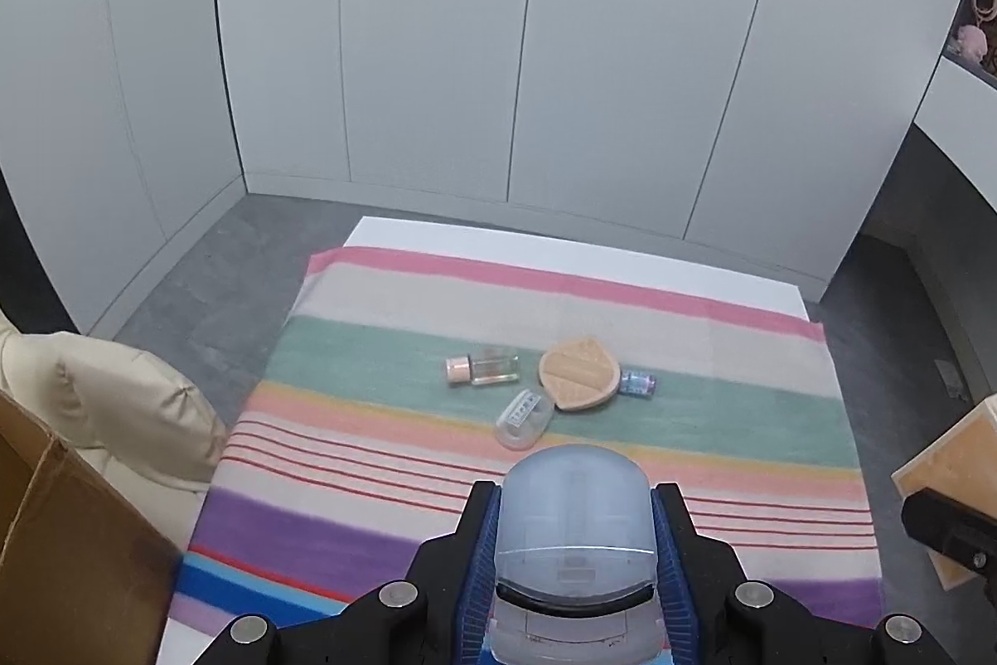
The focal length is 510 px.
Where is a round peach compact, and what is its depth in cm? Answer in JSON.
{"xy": [579, 376], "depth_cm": 41.5}
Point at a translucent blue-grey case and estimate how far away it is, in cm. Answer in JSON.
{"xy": [573, 540], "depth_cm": 11.0}
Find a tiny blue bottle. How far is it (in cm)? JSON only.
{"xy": [637, 381], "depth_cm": 42.7}
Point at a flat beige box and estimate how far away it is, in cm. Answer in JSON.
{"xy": [981, 465], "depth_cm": 12.1}
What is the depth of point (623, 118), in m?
1.05
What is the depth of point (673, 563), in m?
0.09
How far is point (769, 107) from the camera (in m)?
0.96
